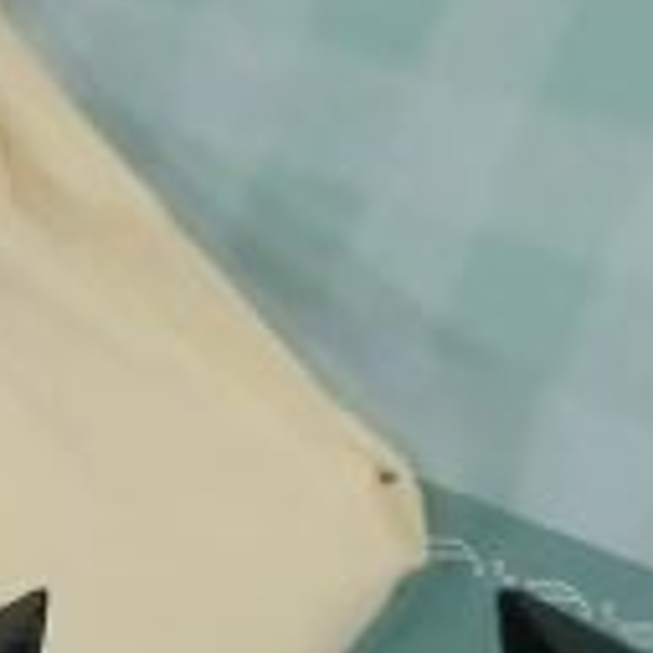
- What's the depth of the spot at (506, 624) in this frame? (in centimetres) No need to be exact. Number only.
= 19
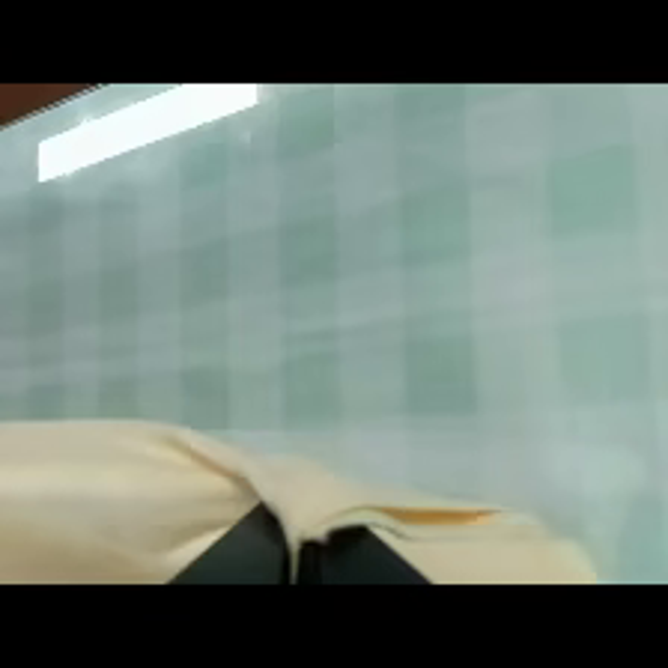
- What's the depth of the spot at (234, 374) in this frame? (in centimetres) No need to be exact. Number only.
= 43
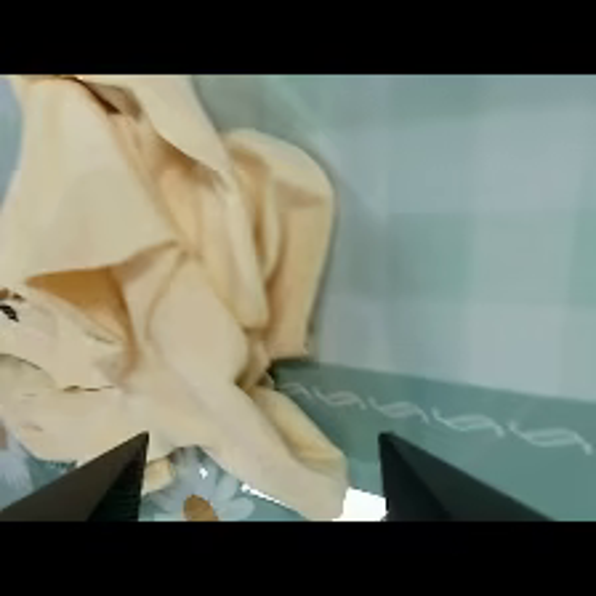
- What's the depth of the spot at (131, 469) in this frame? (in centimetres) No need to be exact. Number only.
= 17
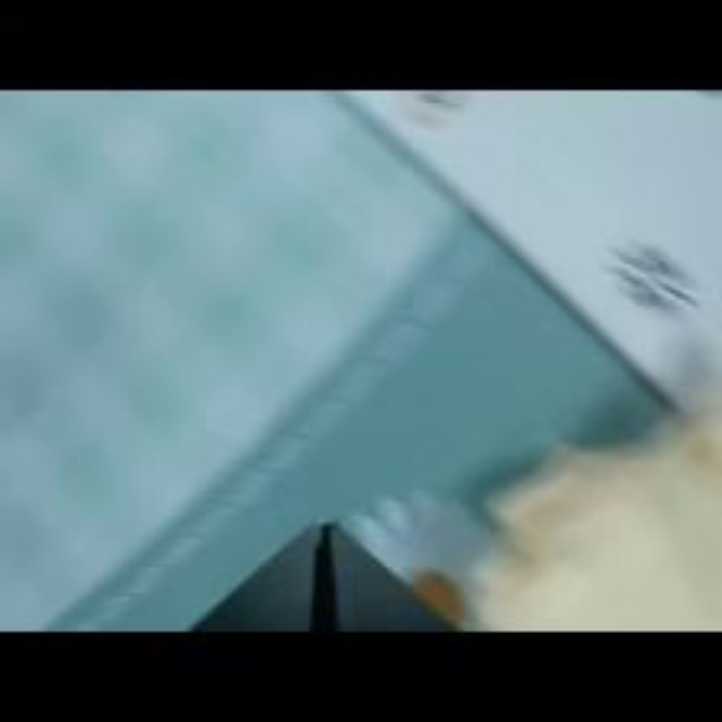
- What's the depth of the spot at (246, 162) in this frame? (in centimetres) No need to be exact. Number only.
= 51
